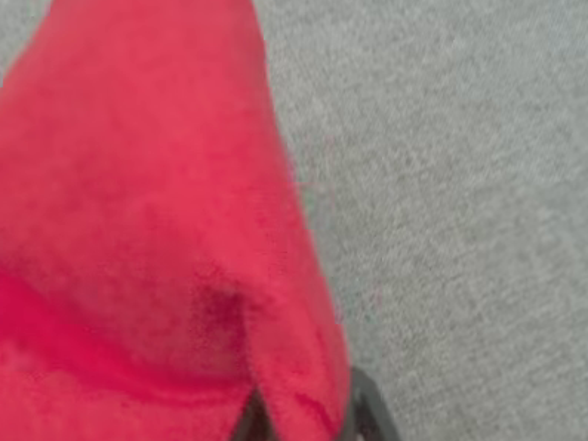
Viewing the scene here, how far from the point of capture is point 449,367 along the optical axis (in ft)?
0.539

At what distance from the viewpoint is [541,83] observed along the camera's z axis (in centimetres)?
19.4

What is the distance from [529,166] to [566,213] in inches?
0.59

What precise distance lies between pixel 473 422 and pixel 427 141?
0.231ft

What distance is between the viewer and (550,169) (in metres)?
0.184

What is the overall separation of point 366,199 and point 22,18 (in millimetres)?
108

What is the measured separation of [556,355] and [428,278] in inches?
1.32

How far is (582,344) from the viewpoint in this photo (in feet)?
0.541

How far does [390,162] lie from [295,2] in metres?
0.054

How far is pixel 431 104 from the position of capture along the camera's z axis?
193 millimetres

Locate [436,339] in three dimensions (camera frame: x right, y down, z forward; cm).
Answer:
(3.3, 2.7, 16.7)

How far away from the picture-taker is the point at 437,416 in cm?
16.0

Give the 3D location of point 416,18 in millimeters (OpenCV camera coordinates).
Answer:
(32, -52, 204)

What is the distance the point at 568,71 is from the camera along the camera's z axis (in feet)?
0.640

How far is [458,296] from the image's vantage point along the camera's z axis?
6.74 inches

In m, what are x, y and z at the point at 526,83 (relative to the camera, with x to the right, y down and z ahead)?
(0.059, -0.034, 0.194)

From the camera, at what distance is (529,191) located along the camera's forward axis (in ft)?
0.596
